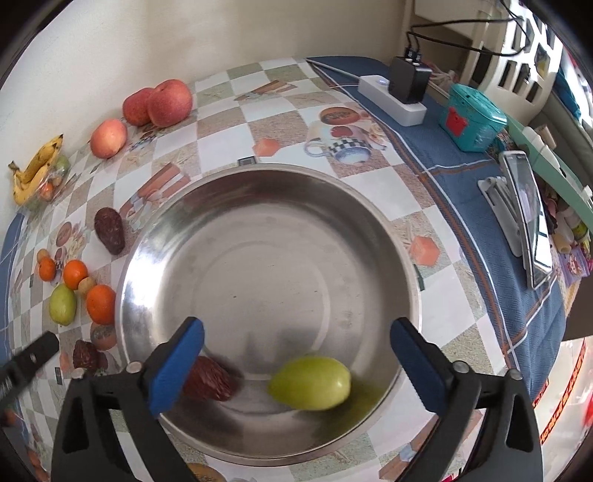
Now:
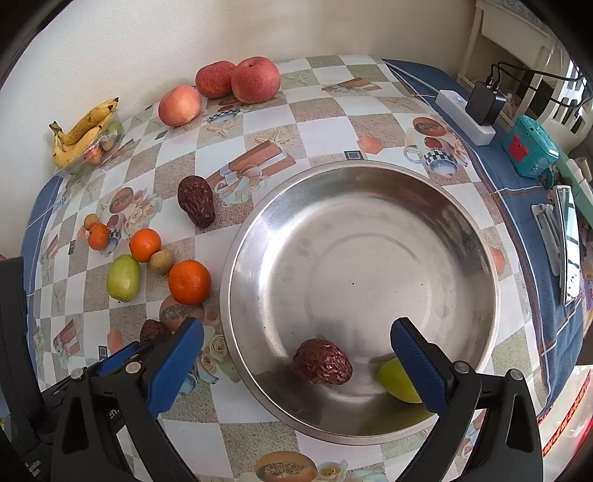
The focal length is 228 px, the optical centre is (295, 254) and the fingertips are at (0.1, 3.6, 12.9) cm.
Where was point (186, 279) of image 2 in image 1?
[96, 302]
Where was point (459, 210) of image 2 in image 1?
[357, 200]
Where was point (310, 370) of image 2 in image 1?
[191, 386]
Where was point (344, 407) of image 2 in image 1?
[243, 425]
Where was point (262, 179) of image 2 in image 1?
[162, 202]
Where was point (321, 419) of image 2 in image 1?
[219, 437]
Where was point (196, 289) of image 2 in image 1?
[104, 311]
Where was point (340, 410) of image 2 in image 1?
[238, 428]
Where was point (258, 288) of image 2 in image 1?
[151, 307]
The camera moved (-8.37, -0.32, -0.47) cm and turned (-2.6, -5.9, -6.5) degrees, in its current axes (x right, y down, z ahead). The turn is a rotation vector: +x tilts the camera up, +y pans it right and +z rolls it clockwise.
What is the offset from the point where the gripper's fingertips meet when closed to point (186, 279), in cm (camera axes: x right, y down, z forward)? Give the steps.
Same point in image 1: (96, 302)
Lens distortion: too large to triangulate
Depth ≈ 17.4 cm
Right of the camera ≈ -9.0 cm
Down from the camera ≈ 2.1 cm
From the fingertips = (right, down, depth) - fingertips = (-9.0, 2.1, 17.4) - (0.1, 3.6, 12.9) = (-9.1, -1.5, 4.5) cm
Would the fingertips close on that exact spot? no
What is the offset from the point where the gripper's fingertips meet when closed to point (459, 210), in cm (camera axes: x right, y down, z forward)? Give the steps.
Same point in image 1: (357, 200)
Lens distortion: too large to triangulate
Depth ≈ 17.2 cm
Right of the camera ≈ 15.5 cm
Down from the camera ≈ -4.2 cm
From the fingertips = (right, down, depth) - fingertips = (15.5, -4.2, 17.2) - (0.1, 3.6, 12.9) = (15.4, -7.8, 4.3) cm
Would the fingertips close on that exact spot? no
